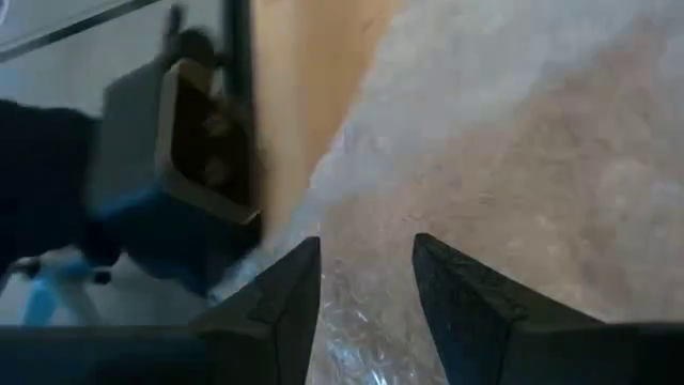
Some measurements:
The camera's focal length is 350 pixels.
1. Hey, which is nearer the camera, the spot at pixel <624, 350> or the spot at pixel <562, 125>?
I'd say the spot at pixel <624, 350>.
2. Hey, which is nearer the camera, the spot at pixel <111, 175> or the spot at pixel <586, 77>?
I'd say the spot at pixel <111, 175>.
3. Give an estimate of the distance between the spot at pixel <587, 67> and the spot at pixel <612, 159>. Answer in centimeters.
They're about 3.6 cm apart.
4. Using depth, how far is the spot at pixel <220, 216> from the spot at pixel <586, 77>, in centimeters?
Estimated: 13.4 cm.
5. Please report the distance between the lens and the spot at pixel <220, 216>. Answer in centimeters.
About 11.1 cm from the camera.
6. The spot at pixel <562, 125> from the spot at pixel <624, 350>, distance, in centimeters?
Roughly 10.0 cm in a straight line.
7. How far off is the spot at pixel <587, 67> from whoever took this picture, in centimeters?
The camera is 12.1 cm from the spot at pixel <587, 67>.
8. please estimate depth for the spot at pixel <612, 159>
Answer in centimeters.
Approximately 10.9 cm.
